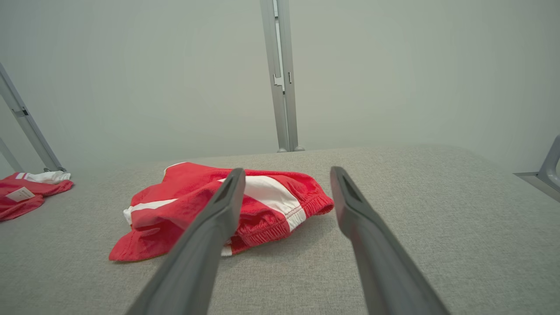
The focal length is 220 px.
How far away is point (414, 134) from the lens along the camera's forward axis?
0.745 meters

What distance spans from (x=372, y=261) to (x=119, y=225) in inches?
14.16

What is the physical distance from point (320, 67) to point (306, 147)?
277 mm

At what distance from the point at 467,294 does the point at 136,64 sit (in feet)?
2.989

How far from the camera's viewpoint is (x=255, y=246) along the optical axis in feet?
0.827

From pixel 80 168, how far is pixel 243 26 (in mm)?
885

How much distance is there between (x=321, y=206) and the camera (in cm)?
24.4

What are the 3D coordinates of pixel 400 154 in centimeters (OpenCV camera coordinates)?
(24.0, -0.5, 42.8)

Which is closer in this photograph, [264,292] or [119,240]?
[264,292]

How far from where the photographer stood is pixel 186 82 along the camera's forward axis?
2.303ft

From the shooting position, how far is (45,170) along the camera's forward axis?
34.29 inches

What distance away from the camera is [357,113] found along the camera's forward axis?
2.386 ft

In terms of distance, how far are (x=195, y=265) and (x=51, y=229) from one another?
1.378 feet

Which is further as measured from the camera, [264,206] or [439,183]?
[439,183]

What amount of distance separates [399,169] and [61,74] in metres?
1.067

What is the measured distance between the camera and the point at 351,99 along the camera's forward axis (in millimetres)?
707

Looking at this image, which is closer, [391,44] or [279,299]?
[279,299]

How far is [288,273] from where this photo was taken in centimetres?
22.1

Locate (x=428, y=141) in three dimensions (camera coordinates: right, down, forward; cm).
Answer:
(52.6, -5.3, 75.4)

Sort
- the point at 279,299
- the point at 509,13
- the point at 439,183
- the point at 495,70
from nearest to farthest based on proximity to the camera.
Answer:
the point at 279,299, the point at 439,183, the point at 509,13, the point at 495,70

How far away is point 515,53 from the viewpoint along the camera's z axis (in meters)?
0.607

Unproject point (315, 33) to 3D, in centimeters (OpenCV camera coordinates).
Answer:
(10.4, -36.4, 62.7)

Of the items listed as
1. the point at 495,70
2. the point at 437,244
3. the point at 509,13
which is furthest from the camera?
the point at 495,70
